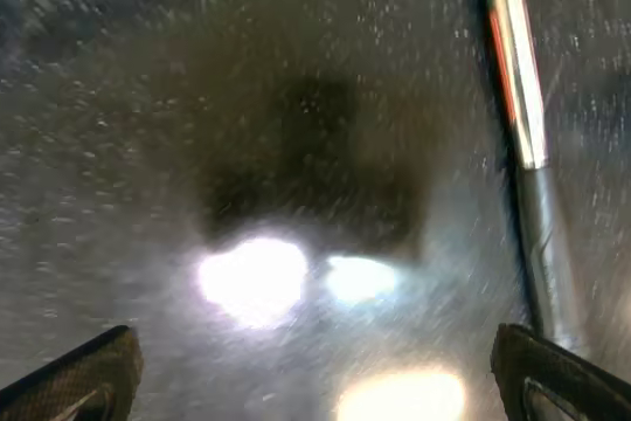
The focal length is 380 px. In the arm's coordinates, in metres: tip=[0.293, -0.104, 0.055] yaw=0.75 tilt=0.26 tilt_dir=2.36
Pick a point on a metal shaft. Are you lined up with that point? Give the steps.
Metal shaft: at (535, 200)
Spot straight below the gripper: (321, 261)
Error right in the image ≈ 0.080 m
Error up in the image ≈ 0.025 m
Image right, in the arm's axes = (cos(yaw), sin(yaw)) = (cos(0.75), sin(0.75)) = (0.732, 0.682)
Image up, in the arm's axes = (-sin(yaw), cos(yaw)) = (-0.682, 0.732)
Move = error right · image right + error up · image up = 0.080 · (0.732, 0.682) + 0.025 · (-0.682, 0.732) = (0.042, 0.073) m
New position = tip + move = (0.293, -0.104) + (0.042, 0.073) = (0.335, -0.031) m
Length of the move = √(0.042² + 0.073²) = 0.084 m
Lined up (within 0.02 m)? 0.084 ≥ 0.02, so no
